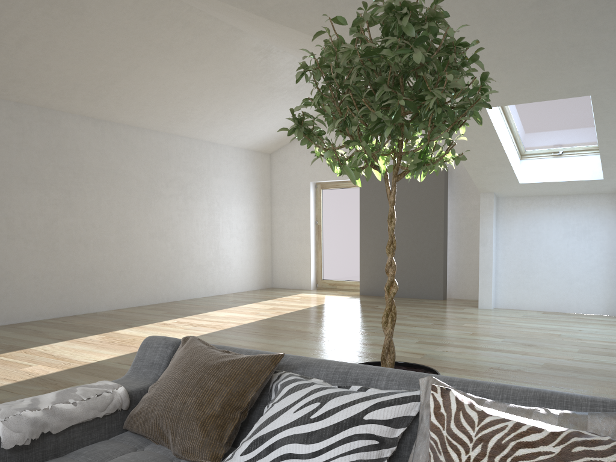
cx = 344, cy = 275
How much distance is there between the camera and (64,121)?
7.20 m

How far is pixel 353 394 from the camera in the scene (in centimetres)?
154

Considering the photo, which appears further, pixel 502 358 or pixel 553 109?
pixel 553 109

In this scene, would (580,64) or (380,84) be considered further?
(580,64)

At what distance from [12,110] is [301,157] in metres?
5.19

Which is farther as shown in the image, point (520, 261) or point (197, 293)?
point (197, 293)

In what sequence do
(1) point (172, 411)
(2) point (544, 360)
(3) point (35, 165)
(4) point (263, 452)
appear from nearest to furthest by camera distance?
(4) point (263, 452) → (1) point (172, 411) → (2) point (544, 360) → (3) point (35, 165)

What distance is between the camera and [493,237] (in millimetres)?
7847

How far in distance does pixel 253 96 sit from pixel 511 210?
436 cm

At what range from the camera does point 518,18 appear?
4.52 m

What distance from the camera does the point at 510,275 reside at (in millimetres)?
7902

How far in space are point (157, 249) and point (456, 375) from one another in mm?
6019

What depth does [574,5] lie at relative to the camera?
169 inches

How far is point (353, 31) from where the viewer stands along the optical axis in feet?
6.67

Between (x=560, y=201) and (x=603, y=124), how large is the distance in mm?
1873

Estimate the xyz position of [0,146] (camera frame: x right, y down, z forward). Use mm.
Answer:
(-4209, -1573, 6520)

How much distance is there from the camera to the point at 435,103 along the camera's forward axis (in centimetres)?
189

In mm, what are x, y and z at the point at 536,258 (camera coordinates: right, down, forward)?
(2761, -236, 7705)

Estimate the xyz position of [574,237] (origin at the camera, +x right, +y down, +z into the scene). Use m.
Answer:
(3.19, -0.52, 7.43)

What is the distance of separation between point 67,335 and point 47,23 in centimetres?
332

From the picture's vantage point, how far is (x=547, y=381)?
4033mm

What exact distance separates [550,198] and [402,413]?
6.81 m

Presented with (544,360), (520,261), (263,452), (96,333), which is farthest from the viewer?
(520,261)
